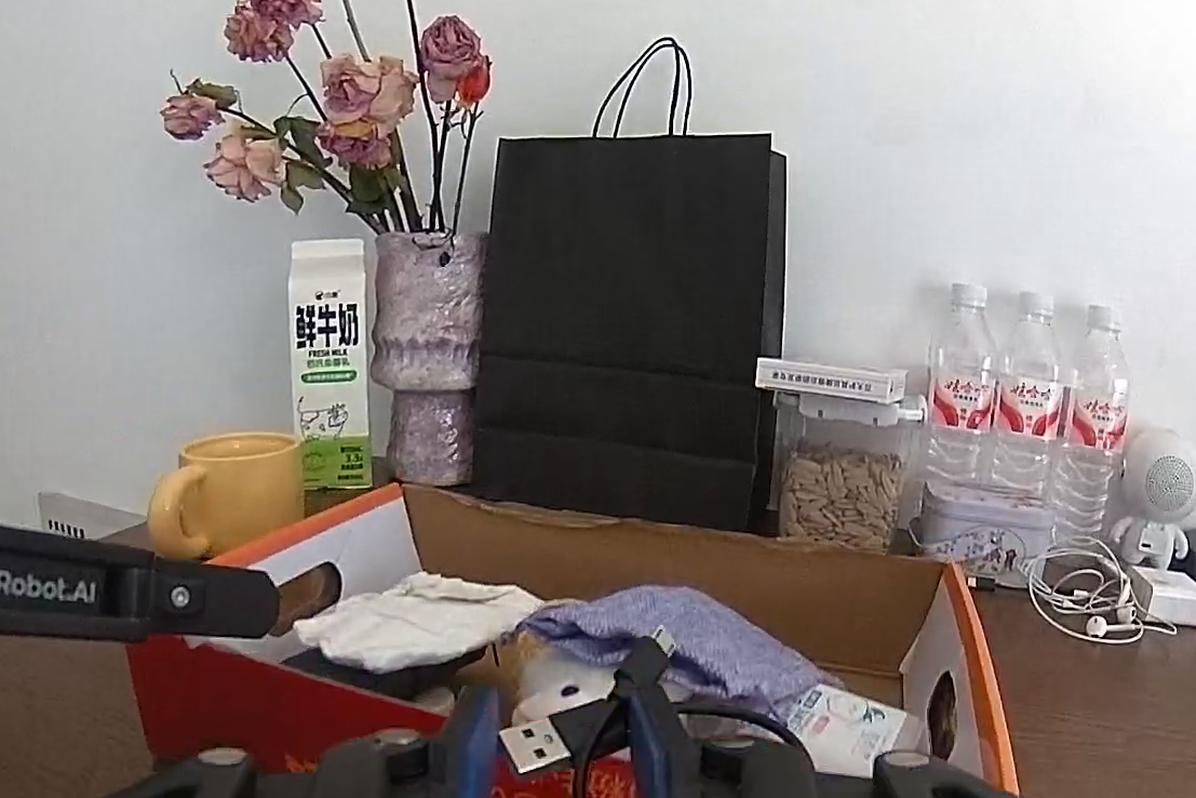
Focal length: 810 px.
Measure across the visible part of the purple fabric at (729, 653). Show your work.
Physical span ≈ 10.5 cm
Opposite edges: (568, 604), (821, 681)
Span in pixels = √((821 - 568)² + (681 - 604)²) = 264 px
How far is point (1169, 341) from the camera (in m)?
0.55
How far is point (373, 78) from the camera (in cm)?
56.6
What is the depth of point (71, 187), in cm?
102.2
